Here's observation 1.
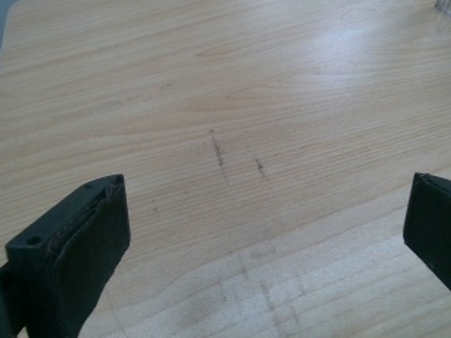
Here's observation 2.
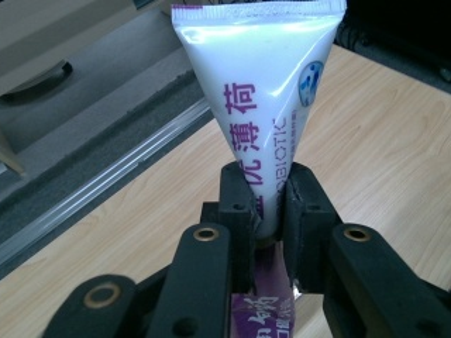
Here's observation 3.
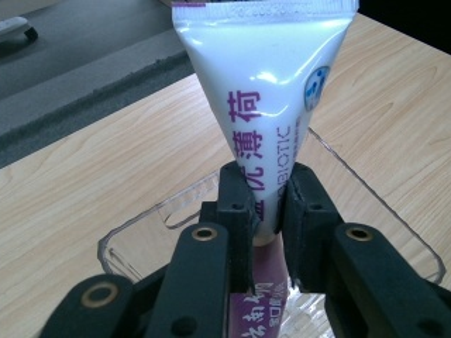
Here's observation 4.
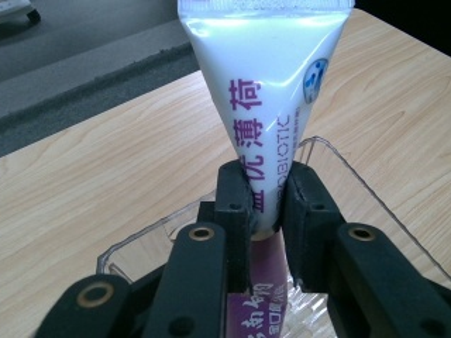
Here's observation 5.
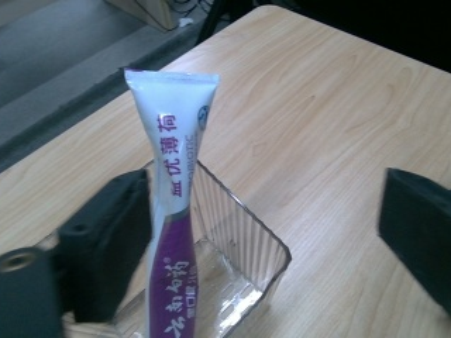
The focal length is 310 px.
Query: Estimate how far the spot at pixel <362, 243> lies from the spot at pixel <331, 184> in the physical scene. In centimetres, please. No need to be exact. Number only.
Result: 6
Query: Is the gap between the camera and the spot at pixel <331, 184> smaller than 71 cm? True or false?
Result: true
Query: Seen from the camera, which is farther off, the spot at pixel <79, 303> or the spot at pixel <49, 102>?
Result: spot at pixel <49, 102>
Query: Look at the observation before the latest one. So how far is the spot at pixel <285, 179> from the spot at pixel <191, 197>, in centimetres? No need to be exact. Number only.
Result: 17
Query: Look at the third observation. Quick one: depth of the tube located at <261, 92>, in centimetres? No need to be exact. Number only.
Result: 7
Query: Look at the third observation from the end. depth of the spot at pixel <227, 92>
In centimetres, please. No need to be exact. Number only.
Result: 8
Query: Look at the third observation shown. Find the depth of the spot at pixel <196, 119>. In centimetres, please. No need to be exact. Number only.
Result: 32
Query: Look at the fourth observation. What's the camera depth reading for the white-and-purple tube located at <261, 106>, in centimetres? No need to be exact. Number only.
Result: 8
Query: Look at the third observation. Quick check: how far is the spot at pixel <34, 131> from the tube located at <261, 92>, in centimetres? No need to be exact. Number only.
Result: 129
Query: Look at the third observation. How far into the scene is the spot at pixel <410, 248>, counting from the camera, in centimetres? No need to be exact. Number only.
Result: 13
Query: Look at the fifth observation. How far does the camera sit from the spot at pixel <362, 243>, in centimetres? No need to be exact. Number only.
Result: 25
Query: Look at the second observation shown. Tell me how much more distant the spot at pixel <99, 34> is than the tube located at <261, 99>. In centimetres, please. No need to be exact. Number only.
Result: 117
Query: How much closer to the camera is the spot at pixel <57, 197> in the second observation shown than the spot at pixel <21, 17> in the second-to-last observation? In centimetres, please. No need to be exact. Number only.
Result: 24
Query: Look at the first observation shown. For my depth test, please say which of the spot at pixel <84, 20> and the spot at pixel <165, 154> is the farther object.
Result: spot at pixel <84, 20>
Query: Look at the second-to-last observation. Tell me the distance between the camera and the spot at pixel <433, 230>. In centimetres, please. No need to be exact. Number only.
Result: 24
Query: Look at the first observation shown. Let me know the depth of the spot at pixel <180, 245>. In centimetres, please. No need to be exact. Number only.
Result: 16
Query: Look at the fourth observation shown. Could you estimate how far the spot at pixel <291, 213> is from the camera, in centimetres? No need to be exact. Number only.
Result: 9
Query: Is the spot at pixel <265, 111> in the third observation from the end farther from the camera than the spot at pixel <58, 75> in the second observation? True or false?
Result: false
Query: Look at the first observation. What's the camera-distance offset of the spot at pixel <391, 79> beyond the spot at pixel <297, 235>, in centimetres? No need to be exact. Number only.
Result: 5
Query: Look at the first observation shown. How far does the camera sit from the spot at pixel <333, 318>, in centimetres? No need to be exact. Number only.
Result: 13
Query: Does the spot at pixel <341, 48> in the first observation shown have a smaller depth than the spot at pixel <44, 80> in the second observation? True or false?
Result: true
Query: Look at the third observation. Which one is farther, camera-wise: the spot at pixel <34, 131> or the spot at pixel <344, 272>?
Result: spot at pixel <34, 131>
